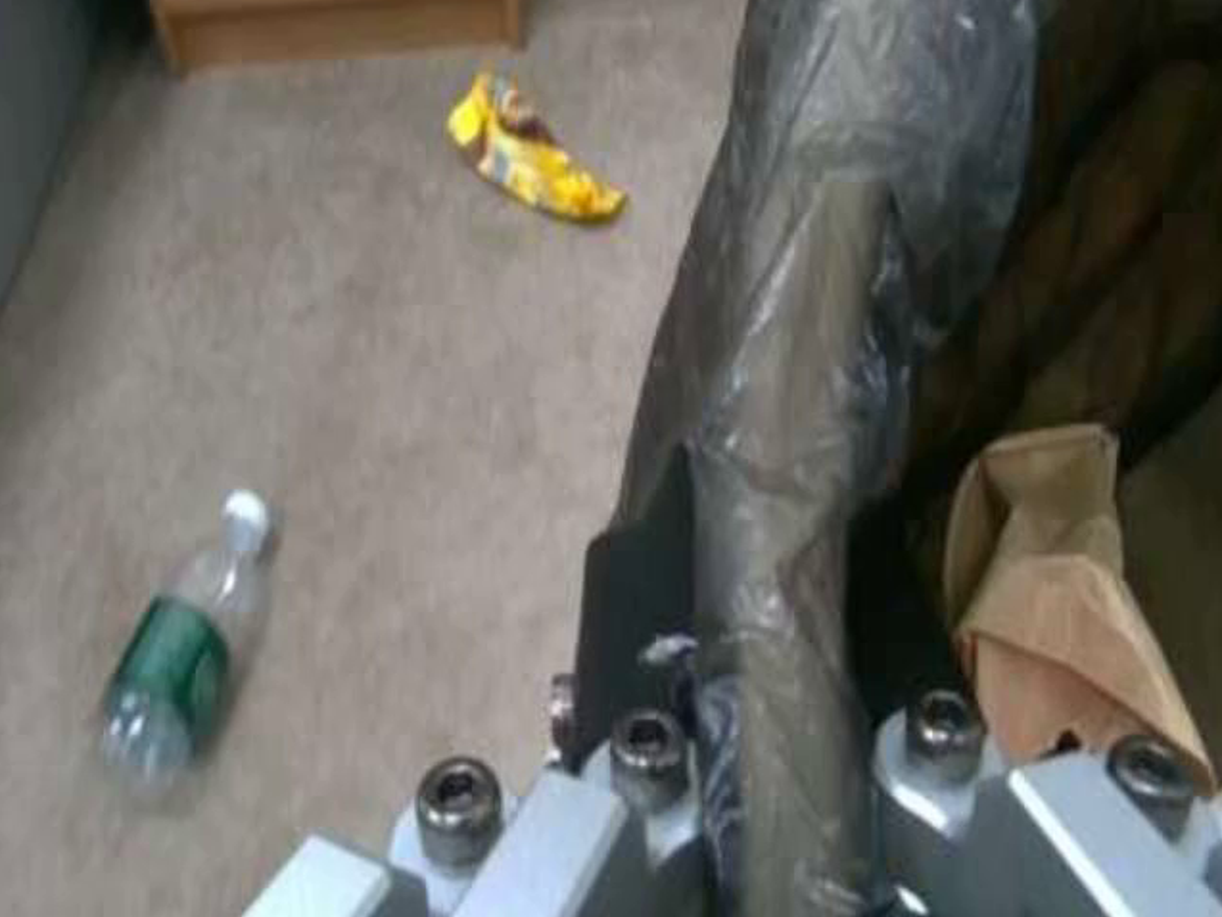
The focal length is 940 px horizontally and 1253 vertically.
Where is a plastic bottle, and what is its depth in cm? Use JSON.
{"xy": [183, 651], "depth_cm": 56.2}
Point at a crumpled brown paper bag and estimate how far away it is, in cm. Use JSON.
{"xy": [1057, 591], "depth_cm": 22.5}
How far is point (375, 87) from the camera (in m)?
0.988
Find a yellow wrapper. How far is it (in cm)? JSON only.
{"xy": [534, 160], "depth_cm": 85.3}
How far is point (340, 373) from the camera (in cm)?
76.7
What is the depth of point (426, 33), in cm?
101.4
